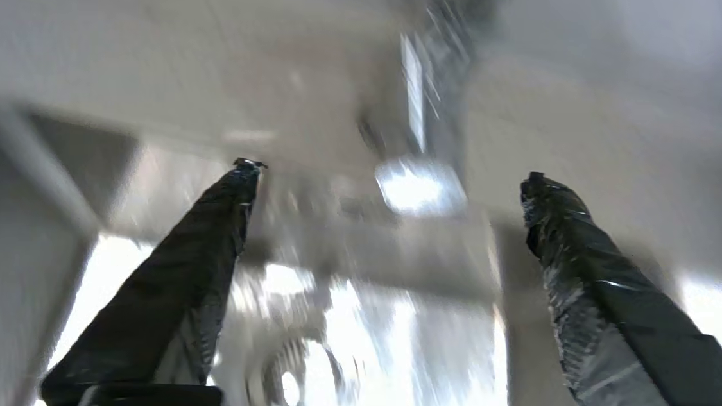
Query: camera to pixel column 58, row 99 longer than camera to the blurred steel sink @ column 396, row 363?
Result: Nope.
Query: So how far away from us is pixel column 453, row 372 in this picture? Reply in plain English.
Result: Depth: 18.8 inches.
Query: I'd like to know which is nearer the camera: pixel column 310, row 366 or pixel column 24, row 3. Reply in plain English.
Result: Pixel column 24, row 3, it seems.
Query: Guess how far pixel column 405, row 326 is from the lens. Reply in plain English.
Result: Approximately 19.1 inches.
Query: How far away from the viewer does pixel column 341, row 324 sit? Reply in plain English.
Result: 18.5 inches from the camera.
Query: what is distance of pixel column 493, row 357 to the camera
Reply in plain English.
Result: About 19.4 inches.
